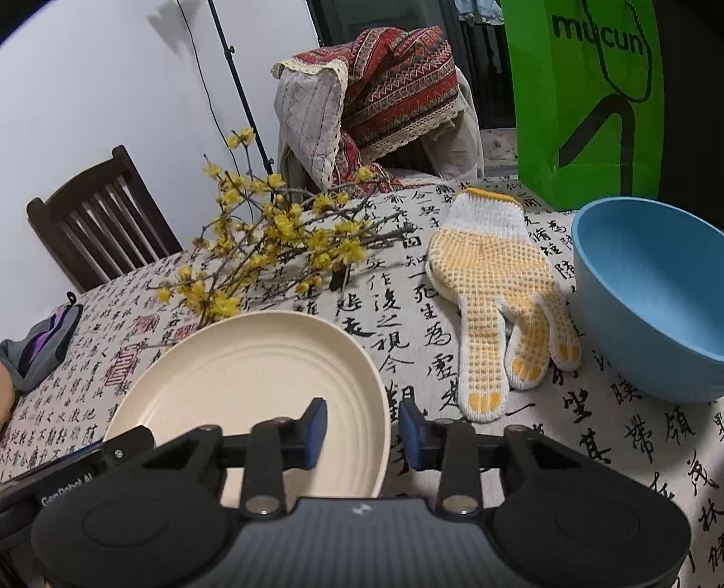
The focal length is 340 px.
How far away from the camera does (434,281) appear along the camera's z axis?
0.810ft

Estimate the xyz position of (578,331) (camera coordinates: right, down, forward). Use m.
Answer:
(0.145, 0.003, 0.194)

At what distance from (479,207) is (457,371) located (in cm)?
16.5

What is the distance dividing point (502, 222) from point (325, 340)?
0.624 ft

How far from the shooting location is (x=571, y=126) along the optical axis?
242mm

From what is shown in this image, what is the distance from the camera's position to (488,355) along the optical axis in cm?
19.3

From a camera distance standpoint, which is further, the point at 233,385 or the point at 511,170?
the point at 511,170

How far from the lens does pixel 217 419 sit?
0.597 feet

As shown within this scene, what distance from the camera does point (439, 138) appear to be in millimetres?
830

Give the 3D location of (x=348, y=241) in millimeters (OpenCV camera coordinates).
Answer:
(-11, -67, 260)

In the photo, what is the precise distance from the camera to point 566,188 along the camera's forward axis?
0.289 m

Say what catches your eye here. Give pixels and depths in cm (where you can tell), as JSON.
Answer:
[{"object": "work glove", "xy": [493, 289], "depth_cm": 21.3}, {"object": "bowl", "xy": [652, 294]}, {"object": "flowering branches", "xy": [272, 234], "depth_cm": 26.5}, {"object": "beige plate", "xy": [272, 361], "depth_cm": 21.5}]

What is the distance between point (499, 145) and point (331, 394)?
2.914 m

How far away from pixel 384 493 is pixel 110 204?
0.984 m

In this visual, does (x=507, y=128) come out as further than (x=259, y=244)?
Yes

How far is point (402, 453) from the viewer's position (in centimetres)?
16.8

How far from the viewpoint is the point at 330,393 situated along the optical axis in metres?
0.179

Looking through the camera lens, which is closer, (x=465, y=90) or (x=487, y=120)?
(x=465, y=90)
